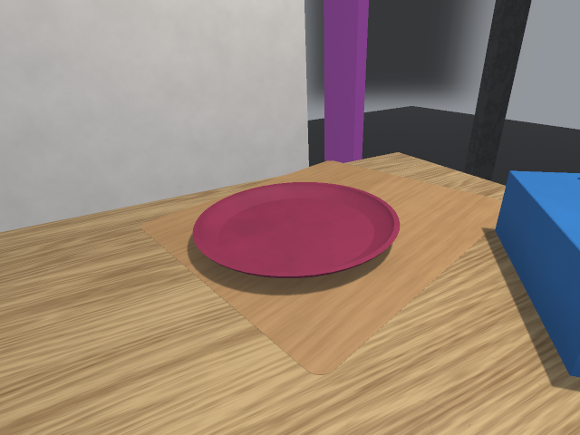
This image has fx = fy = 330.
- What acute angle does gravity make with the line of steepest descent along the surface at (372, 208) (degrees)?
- around 57 deg
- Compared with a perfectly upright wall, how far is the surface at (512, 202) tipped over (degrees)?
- around 0 deg
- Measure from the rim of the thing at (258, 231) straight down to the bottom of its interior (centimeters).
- around 1.2 cm
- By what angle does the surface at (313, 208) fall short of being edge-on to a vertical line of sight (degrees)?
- around 90 deg
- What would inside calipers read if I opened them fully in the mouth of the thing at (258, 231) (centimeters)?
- around 18.3 cm
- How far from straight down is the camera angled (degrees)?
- around 64 deg
